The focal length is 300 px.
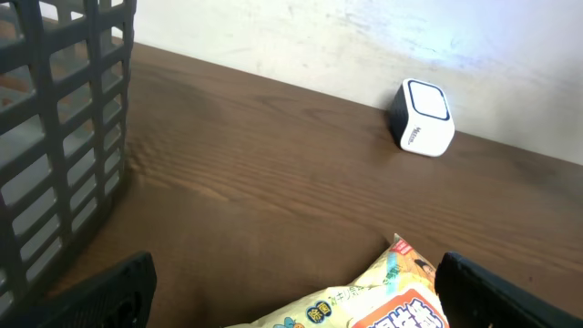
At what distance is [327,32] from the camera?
0.52 metres

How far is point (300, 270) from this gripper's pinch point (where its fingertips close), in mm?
185

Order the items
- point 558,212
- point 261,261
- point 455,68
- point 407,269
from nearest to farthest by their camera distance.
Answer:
point 407,269 < point 261,261 < point 558,212 < point 455,68

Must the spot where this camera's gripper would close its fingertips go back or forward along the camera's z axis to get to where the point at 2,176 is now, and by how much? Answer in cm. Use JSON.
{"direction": "forward", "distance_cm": 2.3}

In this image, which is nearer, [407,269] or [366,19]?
[407,269]

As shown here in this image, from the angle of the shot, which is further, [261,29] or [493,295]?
[261,29]

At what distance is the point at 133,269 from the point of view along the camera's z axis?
84 mm

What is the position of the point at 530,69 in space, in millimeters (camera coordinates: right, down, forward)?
(445, -178, 549)

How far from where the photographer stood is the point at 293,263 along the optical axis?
0.27 metres

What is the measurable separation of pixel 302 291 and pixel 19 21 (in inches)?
9.56

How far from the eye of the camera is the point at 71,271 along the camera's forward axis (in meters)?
0.21

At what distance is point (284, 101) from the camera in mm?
515

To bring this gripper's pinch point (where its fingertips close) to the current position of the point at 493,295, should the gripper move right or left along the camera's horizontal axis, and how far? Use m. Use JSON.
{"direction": "right", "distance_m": 0.047}

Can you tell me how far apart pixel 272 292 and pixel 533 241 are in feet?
1.25

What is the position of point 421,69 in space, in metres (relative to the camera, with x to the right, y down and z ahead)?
(0.241, -0.179, 0.555)

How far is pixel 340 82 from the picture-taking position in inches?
22.64

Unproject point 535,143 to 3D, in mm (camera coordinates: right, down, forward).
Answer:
(530, -46, 642)

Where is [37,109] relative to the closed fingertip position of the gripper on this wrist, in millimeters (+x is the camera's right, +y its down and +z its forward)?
(-108, -57, 29)

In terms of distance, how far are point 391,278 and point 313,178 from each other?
0.17m

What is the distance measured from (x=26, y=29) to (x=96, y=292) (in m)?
0.10

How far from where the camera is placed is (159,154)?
1.087 feet

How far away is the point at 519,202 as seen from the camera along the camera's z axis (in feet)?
1.55

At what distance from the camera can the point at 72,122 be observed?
15.2 cm

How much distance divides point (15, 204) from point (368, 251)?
281mm

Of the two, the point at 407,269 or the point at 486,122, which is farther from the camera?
the point at 486,122

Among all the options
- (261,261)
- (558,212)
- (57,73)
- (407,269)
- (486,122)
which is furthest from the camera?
(486,122)

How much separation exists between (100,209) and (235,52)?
40.0 centimetres
